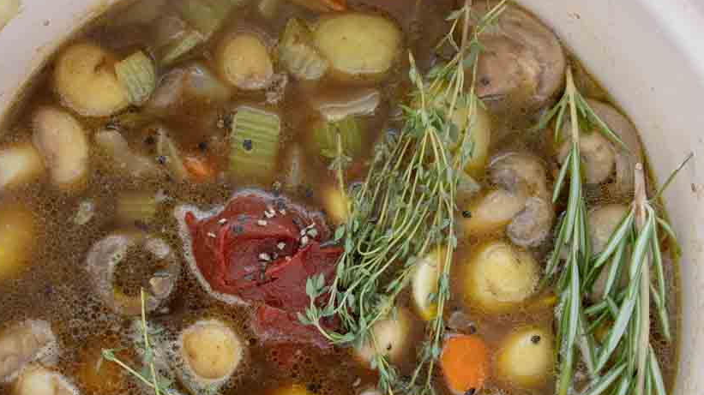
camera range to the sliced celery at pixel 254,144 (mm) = 514
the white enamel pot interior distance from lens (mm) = 505
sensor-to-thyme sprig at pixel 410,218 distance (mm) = 489
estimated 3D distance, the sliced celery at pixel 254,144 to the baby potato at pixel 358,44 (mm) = 46
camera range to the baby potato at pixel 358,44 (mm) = 511
